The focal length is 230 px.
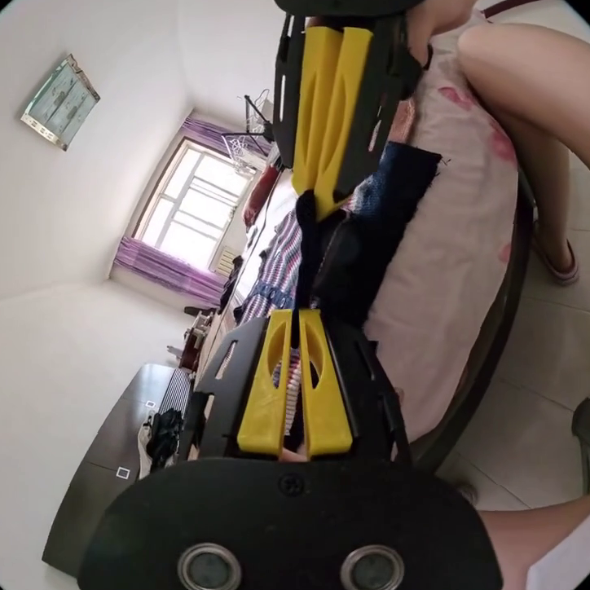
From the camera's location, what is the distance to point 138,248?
5295mm

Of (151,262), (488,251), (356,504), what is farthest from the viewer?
(151,262)

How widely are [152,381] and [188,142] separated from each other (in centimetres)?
623.0

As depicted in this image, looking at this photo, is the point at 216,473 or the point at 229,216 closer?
the point at 216,473

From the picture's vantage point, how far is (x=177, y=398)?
247.1 cm

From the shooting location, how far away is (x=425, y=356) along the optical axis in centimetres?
28.8

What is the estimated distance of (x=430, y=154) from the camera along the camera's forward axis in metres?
0.29

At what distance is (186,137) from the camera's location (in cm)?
518.7

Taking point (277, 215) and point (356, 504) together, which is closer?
point (356, 504)

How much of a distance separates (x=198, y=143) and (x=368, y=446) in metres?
7.28

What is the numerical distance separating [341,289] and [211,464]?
30.4 centimetres

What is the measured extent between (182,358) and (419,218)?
3.89 meters

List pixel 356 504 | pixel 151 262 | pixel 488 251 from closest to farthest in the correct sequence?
pixel 356 504, pixel 488 251, pixel 151 262

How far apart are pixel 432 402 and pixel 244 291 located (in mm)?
1150

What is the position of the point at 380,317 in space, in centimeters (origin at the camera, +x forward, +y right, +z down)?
(30.7, 11.9, 3.0)

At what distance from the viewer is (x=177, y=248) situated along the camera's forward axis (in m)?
5.85

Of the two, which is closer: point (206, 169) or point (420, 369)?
point (420, 369)

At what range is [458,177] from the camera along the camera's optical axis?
0.29m

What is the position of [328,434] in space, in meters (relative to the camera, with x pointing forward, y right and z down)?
(0.063, 0.011, 0.043)

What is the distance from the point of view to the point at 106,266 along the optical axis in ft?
15.76

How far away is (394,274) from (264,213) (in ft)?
5.55

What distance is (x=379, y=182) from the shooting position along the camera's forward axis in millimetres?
346

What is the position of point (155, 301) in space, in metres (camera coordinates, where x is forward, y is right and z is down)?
(5.506, -3.759, 0.143)
